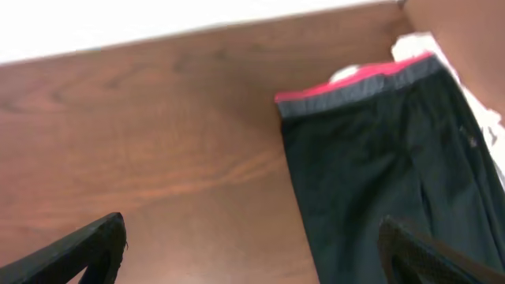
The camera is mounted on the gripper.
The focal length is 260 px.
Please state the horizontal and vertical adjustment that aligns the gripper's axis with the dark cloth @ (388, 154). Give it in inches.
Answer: Go 9.7 in right and 5.6 in down.
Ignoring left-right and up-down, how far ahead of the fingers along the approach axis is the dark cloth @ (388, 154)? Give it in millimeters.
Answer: It's 338 mm.
